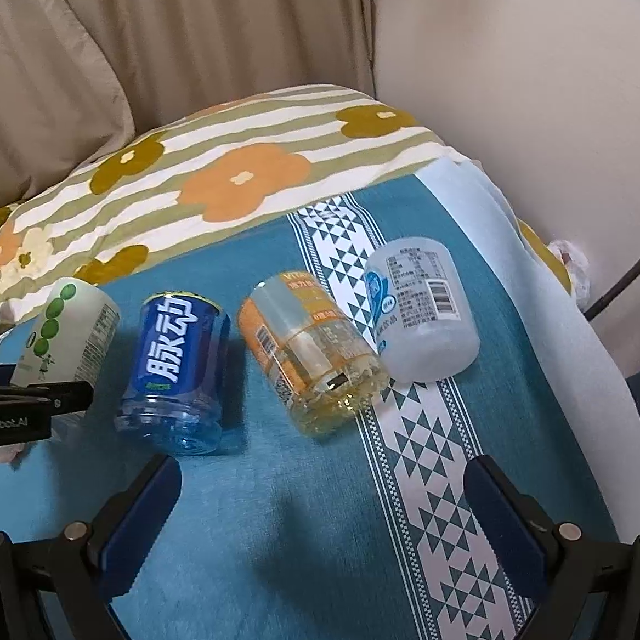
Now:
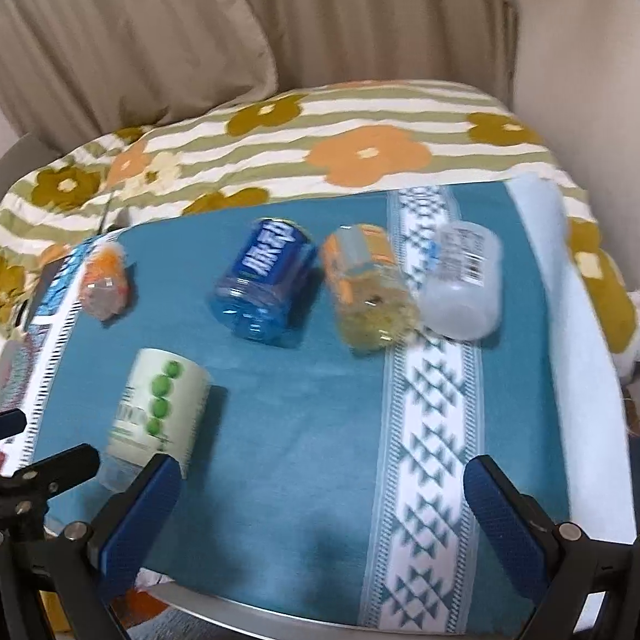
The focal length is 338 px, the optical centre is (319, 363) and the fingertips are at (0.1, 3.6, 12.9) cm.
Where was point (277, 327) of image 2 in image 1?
[212, 434]
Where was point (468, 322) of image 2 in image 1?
[447, 363]
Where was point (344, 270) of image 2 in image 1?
[282, 345]
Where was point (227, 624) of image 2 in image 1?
out of view
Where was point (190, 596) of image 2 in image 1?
out of view
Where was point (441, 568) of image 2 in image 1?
[497, 622]
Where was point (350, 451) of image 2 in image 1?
[360, 556]
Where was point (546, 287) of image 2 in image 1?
[503, 280]
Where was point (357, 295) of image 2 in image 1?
[313, 379]
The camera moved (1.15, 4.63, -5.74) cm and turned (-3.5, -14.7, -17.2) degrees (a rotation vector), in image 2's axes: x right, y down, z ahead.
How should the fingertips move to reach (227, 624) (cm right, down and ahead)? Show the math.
In image 1: out of view, so can't triangulate
Depth ≈ 15.5 cm
Right of the camera ≈ -5.6 cm
Down from the camera ≈ 16.0 cm
Offset = (right, down, depth) - fingertips = (-5.6, 16.0, 15.5) - (0.1, 3.6, 12.9) = (-5.7, 12.4, 2.6) cm
Between the fingers? no
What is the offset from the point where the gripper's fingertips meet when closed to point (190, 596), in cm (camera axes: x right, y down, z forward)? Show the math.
In image 1: out of view, so can't triangulate
Depth ≈ 18.7 cm
Right of the camera ≈ -9.4 cm
Down from the camera ≈ 16.9 cm
Offset = (right, down, depth) - fingertips = (-9.4, 16.9, 18.7) - (0.1, 3.6, 12.9) = (-9.5, 13.3, 5.8) cm
Between the fingers? no
